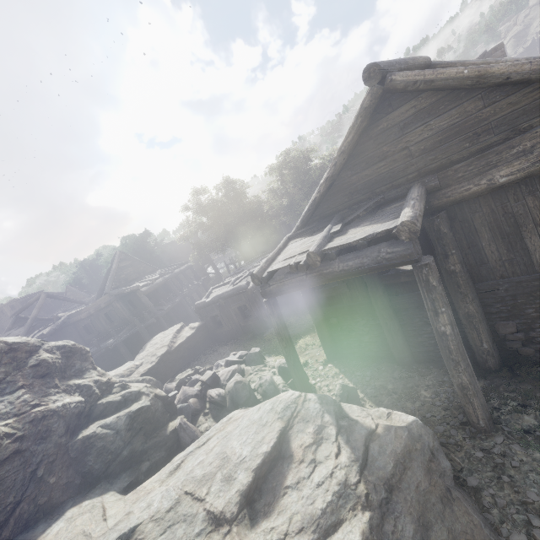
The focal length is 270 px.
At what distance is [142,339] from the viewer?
2158cm

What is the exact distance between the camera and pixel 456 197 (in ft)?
20.6

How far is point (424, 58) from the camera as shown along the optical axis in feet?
27.6

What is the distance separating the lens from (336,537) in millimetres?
4074

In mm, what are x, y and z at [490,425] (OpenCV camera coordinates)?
(4549, 3209, 5566)

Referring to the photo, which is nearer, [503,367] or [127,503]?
[127,503]

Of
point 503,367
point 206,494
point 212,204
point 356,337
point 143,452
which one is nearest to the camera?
point 206,494

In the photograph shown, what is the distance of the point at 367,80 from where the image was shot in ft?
19.9

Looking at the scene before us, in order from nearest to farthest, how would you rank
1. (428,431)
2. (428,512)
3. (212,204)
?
(428,512) → (428,431) → (212,204)

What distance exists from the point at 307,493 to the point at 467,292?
5700mm

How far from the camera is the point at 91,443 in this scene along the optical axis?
22.1 feet

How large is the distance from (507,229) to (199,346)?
15.9 meters

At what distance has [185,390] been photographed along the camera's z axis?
32.6ft

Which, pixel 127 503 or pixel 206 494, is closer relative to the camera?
pixel 206 494

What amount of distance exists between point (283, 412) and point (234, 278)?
42.2ft

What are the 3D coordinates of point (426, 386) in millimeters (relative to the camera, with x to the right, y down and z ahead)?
(4259, 3157, 7348)

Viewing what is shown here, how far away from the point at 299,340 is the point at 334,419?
7.32 m

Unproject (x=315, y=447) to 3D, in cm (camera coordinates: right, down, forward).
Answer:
(88, 347, 527)

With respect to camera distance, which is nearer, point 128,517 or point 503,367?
point 128,517

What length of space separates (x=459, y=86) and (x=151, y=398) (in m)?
11.3

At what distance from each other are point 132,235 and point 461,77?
41473mm

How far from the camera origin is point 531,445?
504 centimetres

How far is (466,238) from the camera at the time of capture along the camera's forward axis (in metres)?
6.52
